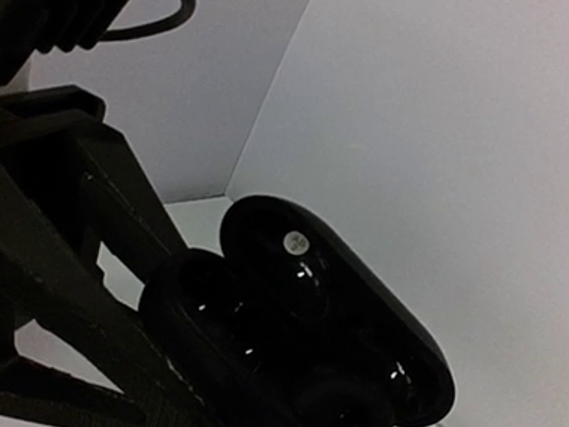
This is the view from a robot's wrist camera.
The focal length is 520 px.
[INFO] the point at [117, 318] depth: 97mm
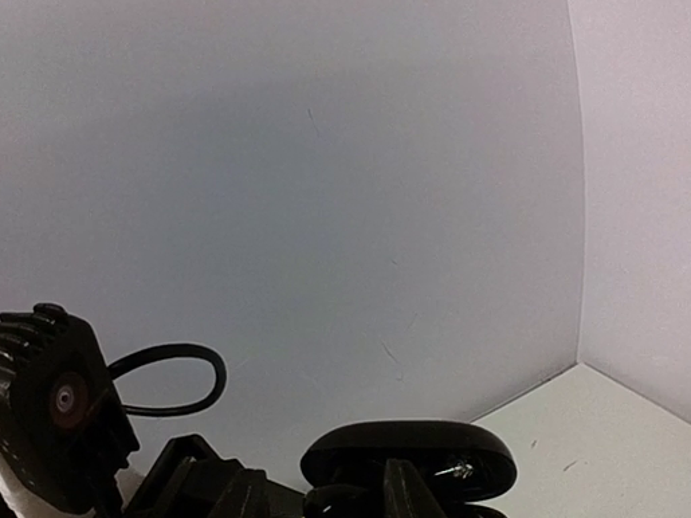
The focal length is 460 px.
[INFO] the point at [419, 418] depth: 612mm
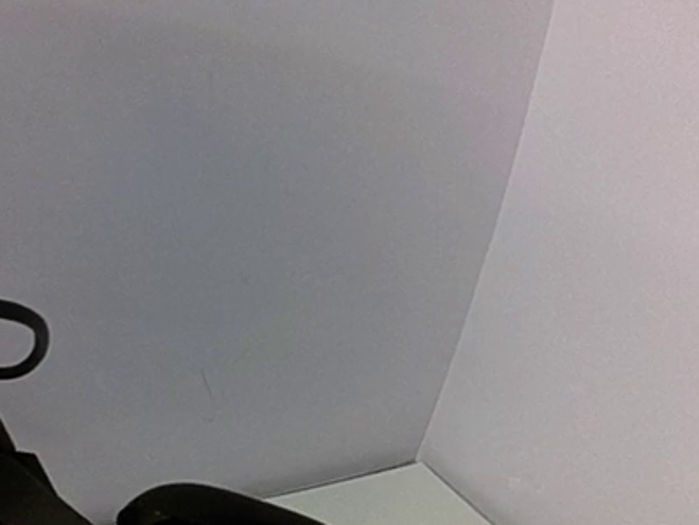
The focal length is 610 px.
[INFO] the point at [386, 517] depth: 676mm
